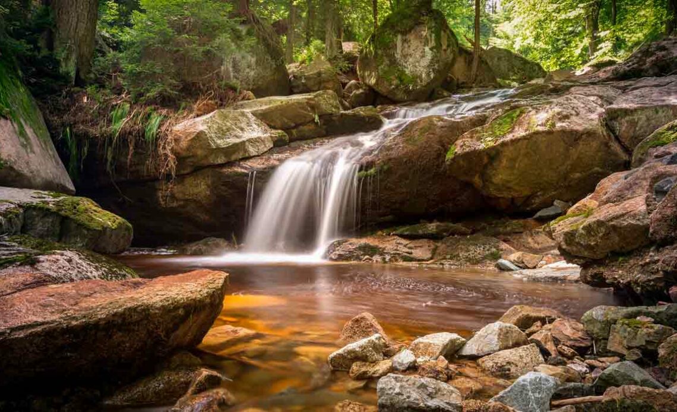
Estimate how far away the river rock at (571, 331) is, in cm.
304.7
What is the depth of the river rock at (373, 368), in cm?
261.9
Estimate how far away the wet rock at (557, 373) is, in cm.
248.2
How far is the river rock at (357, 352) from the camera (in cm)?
277.0
